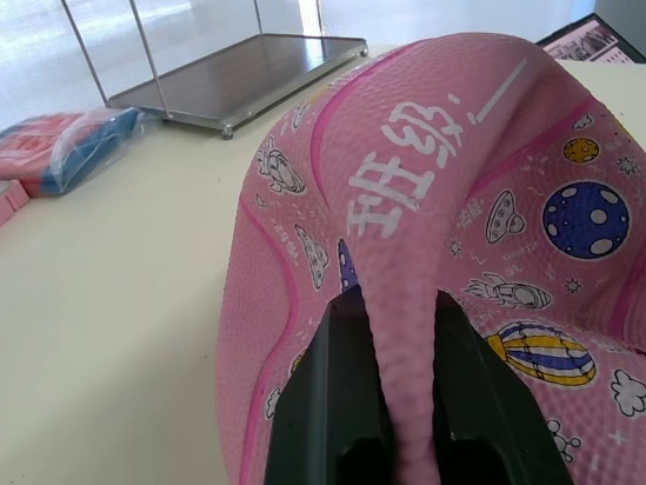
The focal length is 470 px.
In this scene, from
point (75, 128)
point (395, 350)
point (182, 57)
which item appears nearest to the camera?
point (395, 350)

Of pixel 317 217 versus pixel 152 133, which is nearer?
pixel 317 217

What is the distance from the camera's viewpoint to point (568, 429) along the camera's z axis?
3.21 inches

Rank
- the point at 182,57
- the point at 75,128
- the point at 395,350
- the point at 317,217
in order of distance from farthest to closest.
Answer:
the point at 182,57, the point at 75,128, the point at 317,217, the point at 395,350

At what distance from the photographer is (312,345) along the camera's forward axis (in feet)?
0.232

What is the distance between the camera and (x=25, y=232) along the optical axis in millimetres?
381

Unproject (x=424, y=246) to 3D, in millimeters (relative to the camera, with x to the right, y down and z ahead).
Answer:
(15, 1, 68)

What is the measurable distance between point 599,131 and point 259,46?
2.193ft

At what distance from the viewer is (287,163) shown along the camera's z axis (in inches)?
4.70

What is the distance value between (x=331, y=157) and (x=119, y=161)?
44.5 centimetres

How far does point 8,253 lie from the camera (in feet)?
1.172

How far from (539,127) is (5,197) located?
1.431 ft

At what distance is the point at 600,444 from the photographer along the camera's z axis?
0.080m

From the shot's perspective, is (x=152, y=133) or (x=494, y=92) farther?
(x=152, y=133)

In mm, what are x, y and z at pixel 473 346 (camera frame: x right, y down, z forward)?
(22, 16, 68)

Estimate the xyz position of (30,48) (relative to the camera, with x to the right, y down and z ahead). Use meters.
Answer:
(-0.318, -0.210, 0.511)

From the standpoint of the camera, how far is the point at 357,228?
7.3 centimetres

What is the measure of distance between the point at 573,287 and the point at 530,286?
1.3cm

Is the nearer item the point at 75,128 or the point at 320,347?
the point at 320,347

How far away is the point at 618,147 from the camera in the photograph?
13.6 cm

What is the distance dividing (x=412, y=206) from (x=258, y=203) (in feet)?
0.245

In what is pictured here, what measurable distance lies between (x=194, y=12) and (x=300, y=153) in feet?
2.106

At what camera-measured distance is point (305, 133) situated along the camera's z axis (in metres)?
0.105
